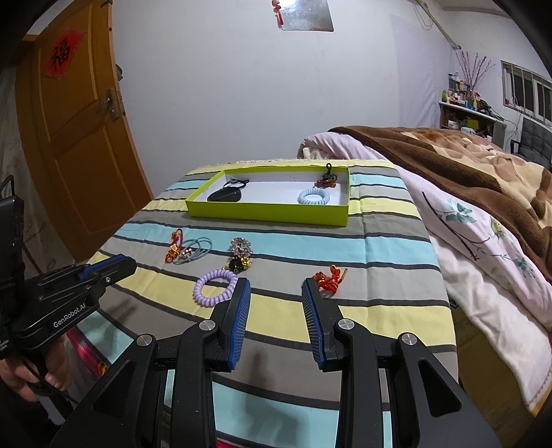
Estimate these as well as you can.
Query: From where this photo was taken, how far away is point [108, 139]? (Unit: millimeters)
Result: Approx. 796 mm
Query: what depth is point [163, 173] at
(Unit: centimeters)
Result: Approx. 130.1 cm
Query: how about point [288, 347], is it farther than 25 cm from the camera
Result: No
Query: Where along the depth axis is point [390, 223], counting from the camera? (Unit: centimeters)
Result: Approx. 27.0 cm
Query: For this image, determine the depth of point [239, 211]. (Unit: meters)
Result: Approx. 0.329 m
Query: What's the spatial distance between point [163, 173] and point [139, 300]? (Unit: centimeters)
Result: Approx. 132.5 cm
